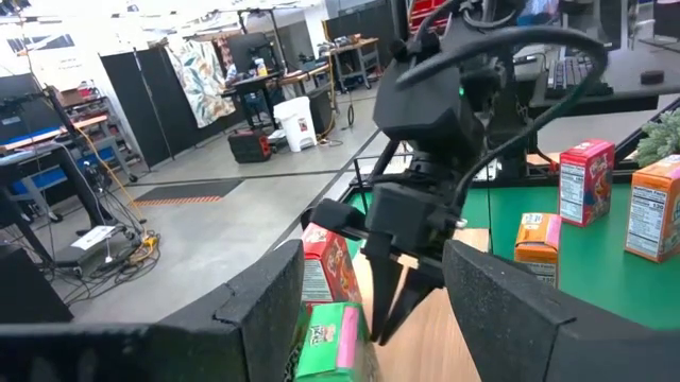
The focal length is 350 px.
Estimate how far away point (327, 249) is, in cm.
37.1
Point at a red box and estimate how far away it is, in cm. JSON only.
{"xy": [587, 160], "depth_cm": 50.6}
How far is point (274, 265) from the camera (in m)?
0.085
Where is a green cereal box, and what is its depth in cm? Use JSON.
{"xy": [338, 360], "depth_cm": 23.2}
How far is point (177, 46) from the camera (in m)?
5.286
